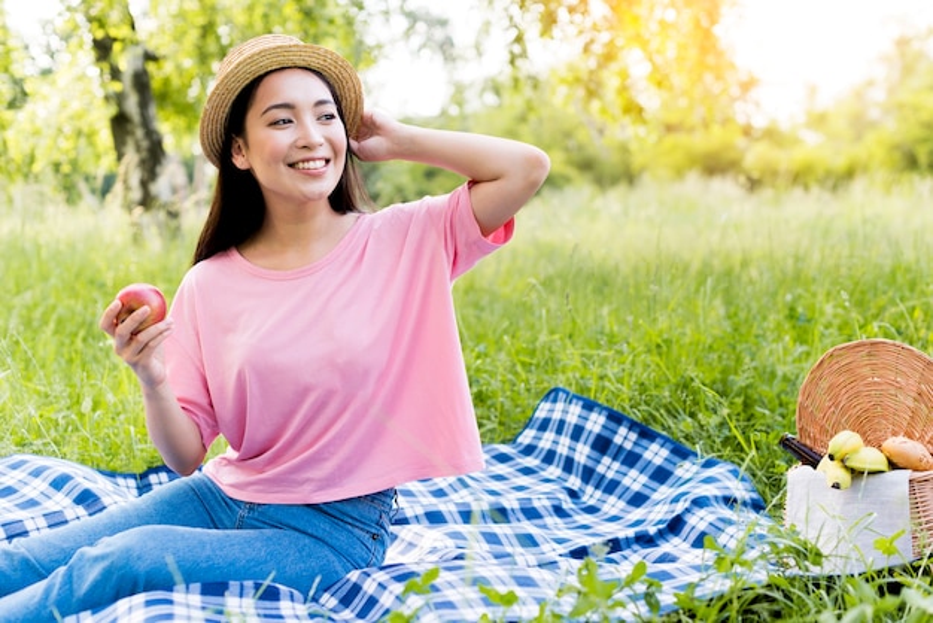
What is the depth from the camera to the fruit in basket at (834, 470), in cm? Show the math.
Opposite edges: (820, 460), (849, 487)
True size across the view: about 9.2 cm
Size in the image = sqrt((849 - 820)^2 + (487 - 460)^2) = 40 px
Focal length: about 1110 px
Depth = focal length * true size / size in the image = 1110 * 9.2 / 40 = 255.3 cm
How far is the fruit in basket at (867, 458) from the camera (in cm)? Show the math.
Opposite edges: (843, 462), (888, 461)
True size across the view: about 10.3 cm
Size in the image = sqrt((888 - 843)^2 + (462 - 461)^2) = 45 px
Depth = focal length * true size / size in the image = 1110 * 10.3 / 45 = 254.1 cm
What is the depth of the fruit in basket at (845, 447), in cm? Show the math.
Opposite edges: (827, 454), (859, 434)
True size across the view: about 8.9 cm
Size in the image = sqrt((859 - 827)^2 + (454 - 434)^2) = 38 px
Depth = focal length * true size / size in the image = 1110 * 8.9 / 38 = 260.0 cm
